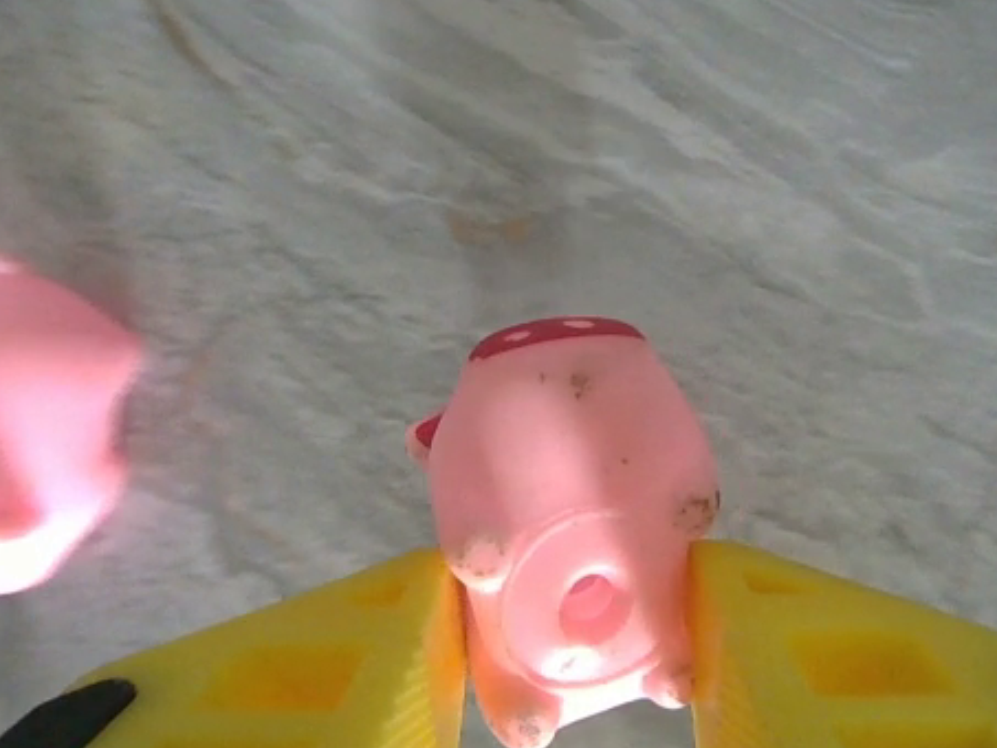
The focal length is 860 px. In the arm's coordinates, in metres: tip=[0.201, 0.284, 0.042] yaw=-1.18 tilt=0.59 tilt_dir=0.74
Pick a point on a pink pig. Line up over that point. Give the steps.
Pink pig: pixel (566, 458)
Where the gripper would land: (576, 588)
Offset right in the image ≈ 0.001 m
Offset up in the image ≈ 0.015 m
Image right, in the arm's axes = (cos(yaw), sin(yaw)) = (cos(-1.18), sin(-1.18)) = (0.381, -0.925)
Image up, in the arm's axes = (-sin(yaw), cos(yaw)) = (0.925, 0.381)
Move = offset right * image right + offset up * image up = 0.001 * (0.381, -0.925) + 0.015 * (0.925, 0.381) = (0.014, 0.005) m
New position = tip + move = (0.201, 0.284) + (0.014, 0.005) = (0.215, 0.289) m
Length of the move = sqrt(0.014^2 + 0.005^2) = 0.015 m
Lined up before moving (within 0.02 m)? 0.015 < 0.02, so yes
